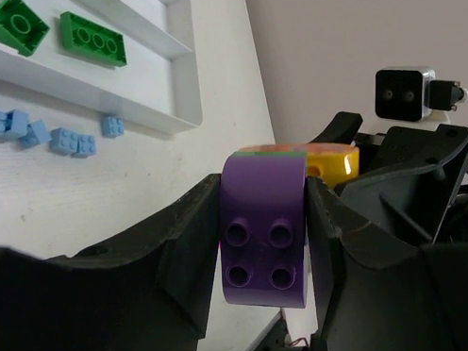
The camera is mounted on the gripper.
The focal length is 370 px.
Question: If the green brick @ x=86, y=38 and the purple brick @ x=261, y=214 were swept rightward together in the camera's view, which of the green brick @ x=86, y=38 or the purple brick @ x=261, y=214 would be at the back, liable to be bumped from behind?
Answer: The green brick.

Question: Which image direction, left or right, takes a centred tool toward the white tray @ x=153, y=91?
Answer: Left.

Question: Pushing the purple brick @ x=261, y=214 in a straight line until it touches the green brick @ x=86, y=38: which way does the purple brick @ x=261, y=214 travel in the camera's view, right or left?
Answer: Left.

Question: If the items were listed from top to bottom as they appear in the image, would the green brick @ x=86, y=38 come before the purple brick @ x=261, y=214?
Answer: Yes.

